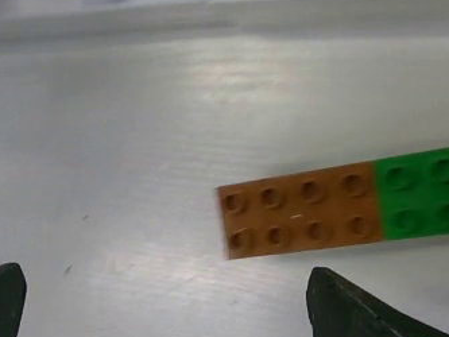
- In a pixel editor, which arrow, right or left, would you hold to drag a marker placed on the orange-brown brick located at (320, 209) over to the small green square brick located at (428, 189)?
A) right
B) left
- A
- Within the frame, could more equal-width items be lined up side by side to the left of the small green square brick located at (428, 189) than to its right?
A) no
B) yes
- B
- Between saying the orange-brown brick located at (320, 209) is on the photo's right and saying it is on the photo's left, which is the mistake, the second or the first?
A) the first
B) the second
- B
